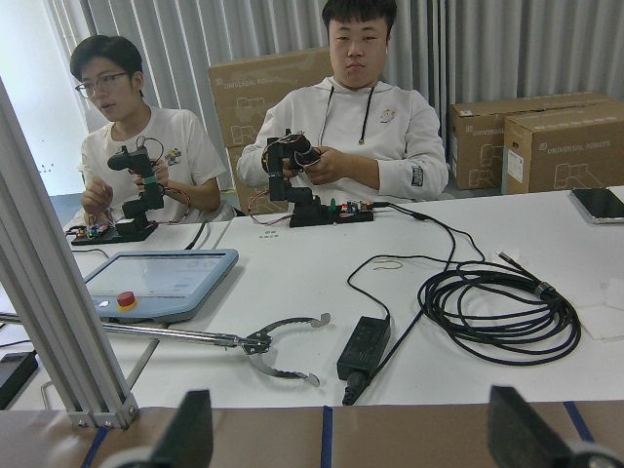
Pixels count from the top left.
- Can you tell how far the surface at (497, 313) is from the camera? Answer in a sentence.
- The camera sees the surface at (497, 313) at a depth of 0.682 metres.
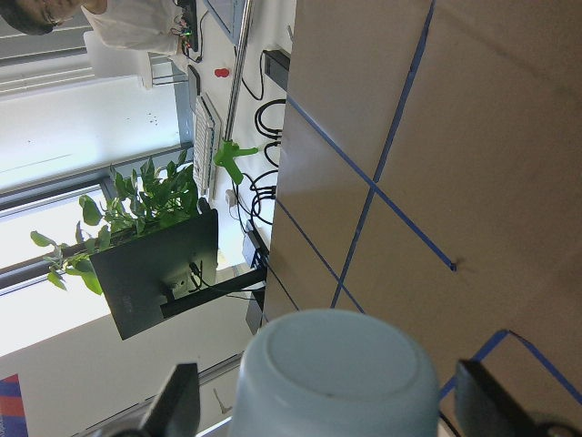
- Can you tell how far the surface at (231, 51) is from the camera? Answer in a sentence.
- The camera sees the surface at (231, 51) at a depth of 1.000 metres.
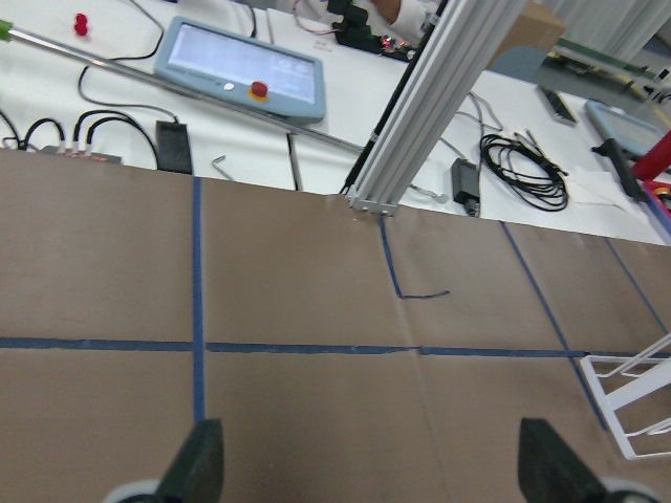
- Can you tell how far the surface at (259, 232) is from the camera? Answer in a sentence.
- The camera sees the surface at (259, 232) at a depth of 0.543 metres.
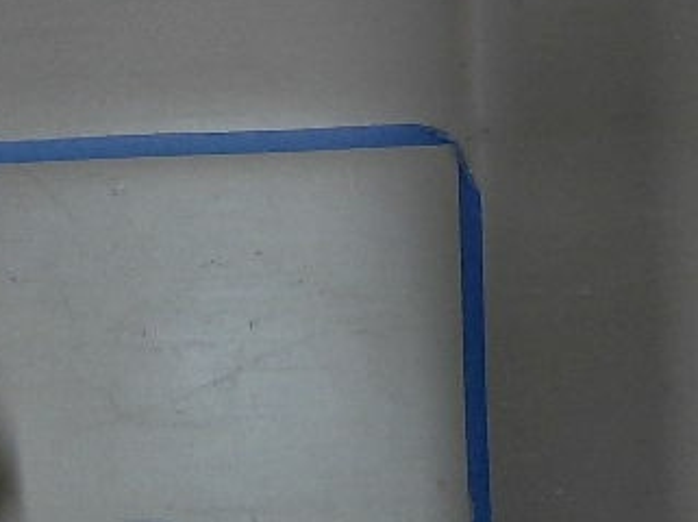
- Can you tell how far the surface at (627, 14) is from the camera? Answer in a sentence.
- The camera sees the surface at (627, 14) at a depth of 0.425 metres.
